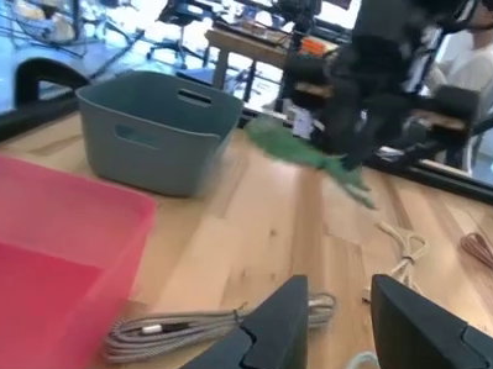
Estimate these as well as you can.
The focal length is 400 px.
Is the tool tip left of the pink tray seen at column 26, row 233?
No
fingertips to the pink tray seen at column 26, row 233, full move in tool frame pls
Left: 20.6 cm / down: 4.4 cm / forward: 16.1 cm
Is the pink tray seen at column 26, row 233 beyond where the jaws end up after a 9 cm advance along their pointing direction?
Yes
